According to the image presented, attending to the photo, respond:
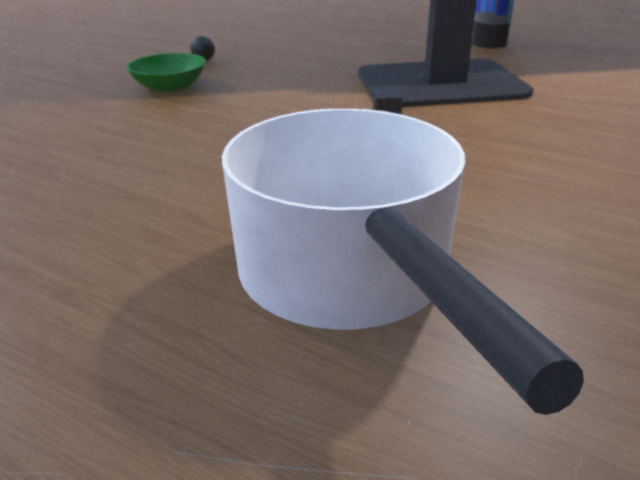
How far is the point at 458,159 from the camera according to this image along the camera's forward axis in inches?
15.93

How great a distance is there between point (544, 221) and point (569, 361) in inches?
13.38

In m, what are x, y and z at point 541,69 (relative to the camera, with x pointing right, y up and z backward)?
(0.341, 0.263, -0.884)

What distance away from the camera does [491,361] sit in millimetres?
213

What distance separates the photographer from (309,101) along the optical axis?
776 mm

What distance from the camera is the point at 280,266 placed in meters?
0.375

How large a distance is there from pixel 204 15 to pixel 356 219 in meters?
1.065

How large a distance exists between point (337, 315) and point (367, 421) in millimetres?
80

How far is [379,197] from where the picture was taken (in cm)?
50.9

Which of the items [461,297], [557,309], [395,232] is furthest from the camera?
[557,309]

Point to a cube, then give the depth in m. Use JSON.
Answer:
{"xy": [388, 101], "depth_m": 0.691}

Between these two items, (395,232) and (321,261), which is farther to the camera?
(321,261)

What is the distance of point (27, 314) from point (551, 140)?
1.830 ft

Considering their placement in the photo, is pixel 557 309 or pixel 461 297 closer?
pixel 461 297

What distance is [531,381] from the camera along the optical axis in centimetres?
18.9

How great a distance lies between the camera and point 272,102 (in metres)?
0.775

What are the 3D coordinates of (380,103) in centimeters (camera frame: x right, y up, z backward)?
(7.3, 16.5, -69.2)

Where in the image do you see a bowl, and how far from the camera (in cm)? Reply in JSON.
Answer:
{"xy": [164, 67], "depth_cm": 86.5}

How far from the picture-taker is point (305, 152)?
49.0 centimetres
